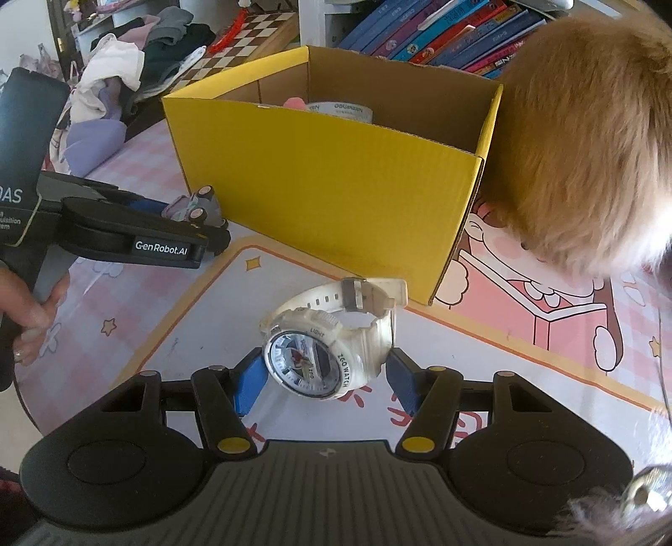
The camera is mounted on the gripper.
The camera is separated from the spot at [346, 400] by 17.5 centimetres.
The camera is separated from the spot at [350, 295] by 17.0 centimetres.
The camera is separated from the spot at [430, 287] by 19.9 centimetres.
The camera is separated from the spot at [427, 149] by 13.2 centimetres.
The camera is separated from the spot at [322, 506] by 3.9 centimetres.
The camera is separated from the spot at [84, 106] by 37.1 centimetres.
